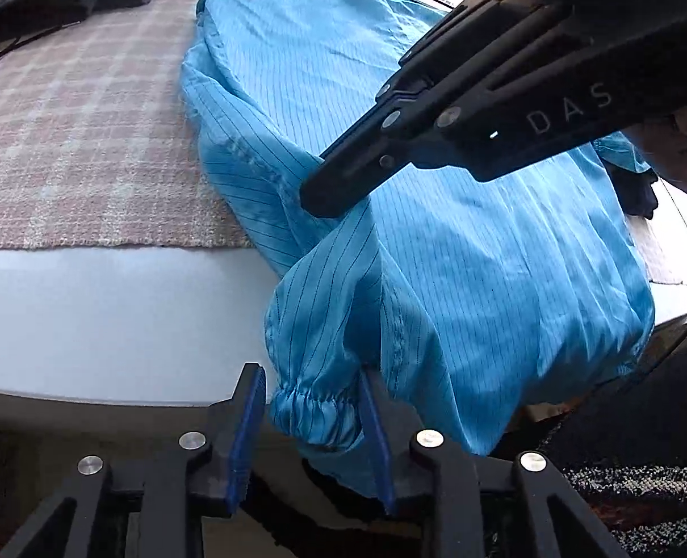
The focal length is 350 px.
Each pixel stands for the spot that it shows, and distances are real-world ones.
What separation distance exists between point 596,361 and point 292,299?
0.985ft

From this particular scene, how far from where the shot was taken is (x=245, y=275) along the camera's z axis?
6.38 inches

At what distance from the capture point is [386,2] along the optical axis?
1.199 feet

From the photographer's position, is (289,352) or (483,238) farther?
(483,238)

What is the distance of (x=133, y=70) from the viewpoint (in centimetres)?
19.5

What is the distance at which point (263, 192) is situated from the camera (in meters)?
0.15

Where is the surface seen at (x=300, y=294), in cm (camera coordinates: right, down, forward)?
(-1.5, 0.6, 12.1)

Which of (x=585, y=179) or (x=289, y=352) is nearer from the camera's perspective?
(x=289, y=352)

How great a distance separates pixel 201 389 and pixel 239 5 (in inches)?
13.67

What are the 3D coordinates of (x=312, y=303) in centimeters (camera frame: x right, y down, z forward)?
(-1.1, 0.8, 11.9)

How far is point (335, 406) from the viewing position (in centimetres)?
11.4

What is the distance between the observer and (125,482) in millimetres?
60

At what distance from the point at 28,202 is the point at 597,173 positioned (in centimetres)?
65.4

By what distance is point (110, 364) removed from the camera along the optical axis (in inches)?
4.68

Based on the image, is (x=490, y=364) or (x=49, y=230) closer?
(x=49, y=230)

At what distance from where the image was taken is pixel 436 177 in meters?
0.23

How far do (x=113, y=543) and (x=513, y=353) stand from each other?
218mm
